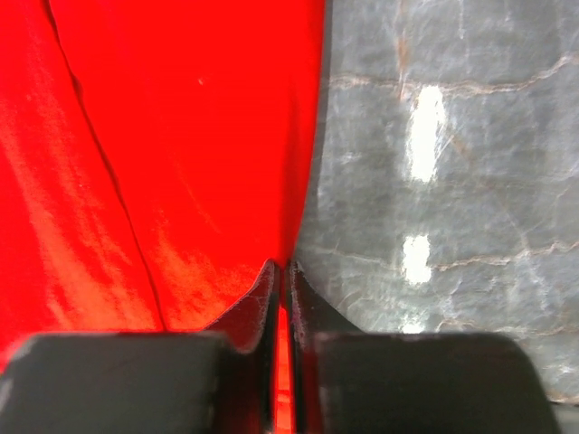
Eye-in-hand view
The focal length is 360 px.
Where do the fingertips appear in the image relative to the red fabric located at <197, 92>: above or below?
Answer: below
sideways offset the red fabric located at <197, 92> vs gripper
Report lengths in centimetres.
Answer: 3.3 to the left
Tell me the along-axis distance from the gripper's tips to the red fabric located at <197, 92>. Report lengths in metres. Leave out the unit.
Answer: 0.046
